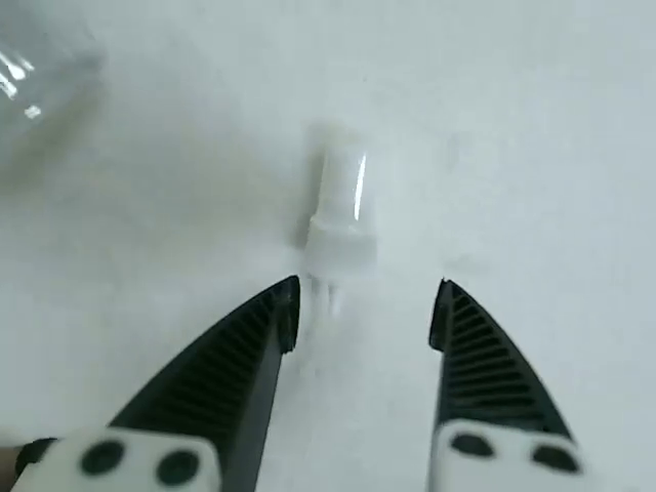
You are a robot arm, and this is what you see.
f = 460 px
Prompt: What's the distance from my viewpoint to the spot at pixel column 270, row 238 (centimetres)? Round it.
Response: 16

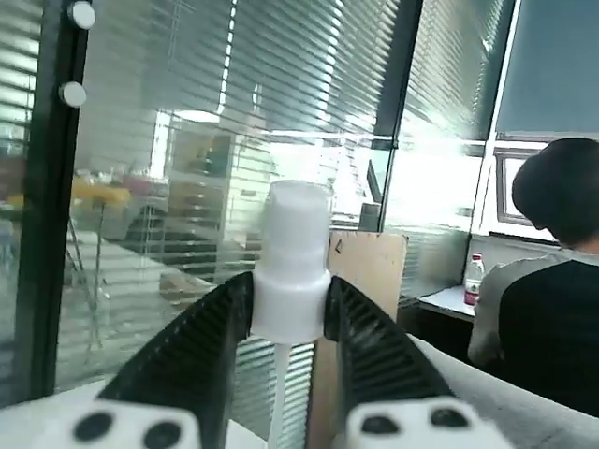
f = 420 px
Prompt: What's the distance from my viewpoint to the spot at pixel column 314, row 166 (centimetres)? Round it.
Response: 112

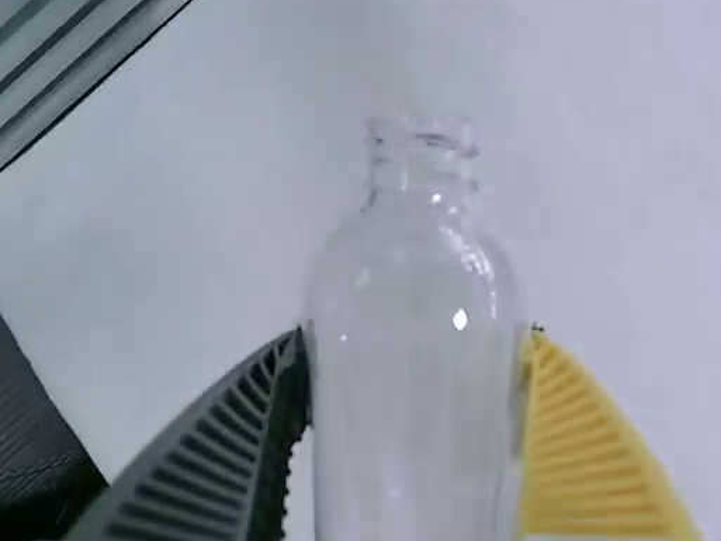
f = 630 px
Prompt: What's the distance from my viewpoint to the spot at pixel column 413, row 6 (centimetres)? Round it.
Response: 32

